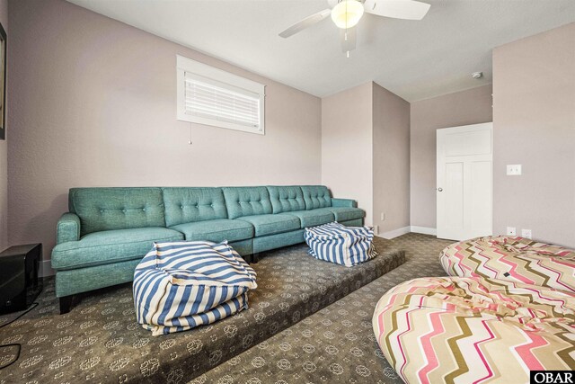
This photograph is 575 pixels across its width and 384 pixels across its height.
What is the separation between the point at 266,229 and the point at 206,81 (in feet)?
6.93

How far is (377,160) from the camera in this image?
4.01 metres

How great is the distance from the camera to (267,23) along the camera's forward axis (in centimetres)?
246

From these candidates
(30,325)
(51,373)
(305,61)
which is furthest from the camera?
(305,61)

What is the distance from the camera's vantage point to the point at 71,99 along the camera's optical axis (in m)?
2.24

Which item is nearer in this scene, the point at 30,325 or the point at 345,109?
the point at 30,325

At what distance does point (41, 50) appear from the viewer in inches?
83.4

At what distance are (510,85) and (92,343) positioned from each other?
4539 millimetres

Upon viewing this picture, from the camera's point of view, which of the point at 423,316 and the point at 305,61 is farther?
the point at 305,61

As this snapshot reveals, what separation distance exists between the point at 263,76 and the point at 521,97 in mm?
3348

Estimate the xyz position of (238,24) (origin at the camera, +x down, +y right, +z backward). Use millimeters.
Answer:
(-1773, -520, -2477)

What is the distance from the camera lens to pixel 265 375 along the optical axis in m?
1.13

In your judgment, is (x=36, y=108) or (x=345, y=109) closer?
(x=36, y=108)

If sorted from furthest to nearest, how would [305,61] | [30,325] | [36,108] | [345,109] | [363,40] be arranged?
[345,109] → [305,61] → [363,40] → [36,108] → [30,325]

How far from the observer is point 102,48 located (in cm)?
239

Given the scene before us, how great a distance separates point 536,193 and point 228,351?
3537 millimetres

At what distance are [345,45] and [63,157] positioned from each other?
2902mm

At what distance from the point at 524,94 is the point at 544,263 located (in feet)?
7.02

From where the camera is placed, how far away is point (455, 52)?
3.02m

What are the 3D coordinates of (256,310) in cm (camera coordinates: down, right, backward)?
(74, -19, -146)

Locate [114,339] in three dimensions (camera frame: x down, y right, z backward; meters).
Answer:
(0.78, -0.91, -1.23)

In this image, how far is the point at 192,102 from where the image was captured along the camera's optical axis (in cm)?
297

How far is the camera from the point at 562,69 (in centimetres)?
252
